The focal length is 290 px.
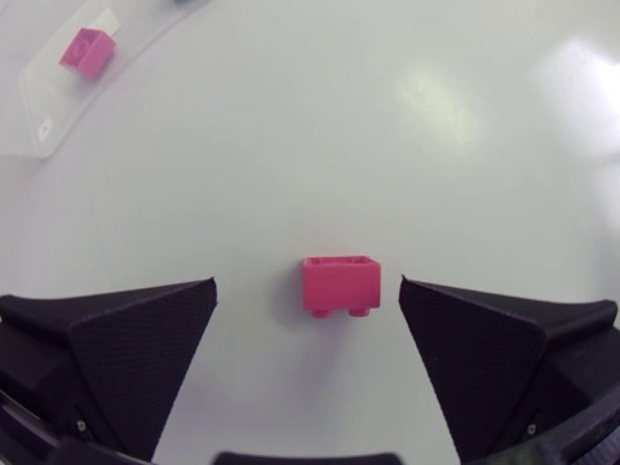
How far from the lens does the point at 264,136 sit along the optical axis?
14.7cm

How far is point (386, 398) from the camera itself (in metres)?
0.15

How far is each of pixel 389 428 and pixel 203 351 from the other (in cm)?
12.2

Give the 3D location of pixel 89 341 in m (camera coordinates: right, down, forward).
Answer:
(-0.042, 0.022, 0.042)

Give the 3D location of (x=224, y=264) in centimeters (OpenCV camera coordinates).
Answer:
(-4.5, 1.7, 14.8)

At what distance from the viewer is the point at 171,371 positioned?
0.236 ft

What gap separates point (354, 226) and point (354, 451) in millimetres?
146

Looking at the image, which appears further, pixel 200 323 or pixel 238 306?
pixel 238 306

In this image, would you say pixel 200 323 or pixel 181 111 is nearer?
pixel 200 323

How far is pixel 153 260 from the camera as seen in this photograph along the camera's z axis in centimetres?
14.8

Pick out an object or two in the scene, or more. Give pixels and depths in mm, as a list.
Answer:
- pink brick (88, 51): 120 mm

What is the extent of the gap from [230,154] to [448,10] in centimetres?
18.0

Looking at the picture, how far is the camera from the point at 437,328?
0.08m

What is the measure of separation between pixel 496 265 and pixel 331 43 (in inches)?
6.43

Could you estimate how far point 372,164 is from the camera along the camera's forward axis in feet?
0.48

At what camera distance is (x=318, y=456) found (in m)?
0.15

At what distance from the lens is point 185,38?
14.5 centimetres
